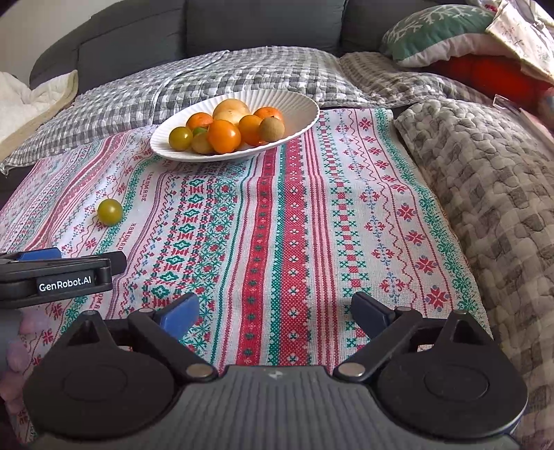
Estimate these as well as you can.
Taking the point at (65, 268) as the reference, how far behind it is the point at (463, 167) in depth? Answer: 8.4 centimetres
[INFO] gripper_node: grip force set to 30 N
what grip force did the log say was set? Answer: The grip force was set to 30 N.
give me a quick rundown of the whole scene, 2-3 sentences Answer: A white dish holding orange and greenish round fruit sits toward the back of a covered surface, with one small green fruit lying by itself on the left. Behind it is a dark sofa with throws and cushions on it. Black gripper fingers are visible along the bottom edge.
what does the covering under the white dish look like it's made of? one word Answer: Fabric
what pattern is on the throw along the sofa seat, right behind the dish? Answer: Grey and white check
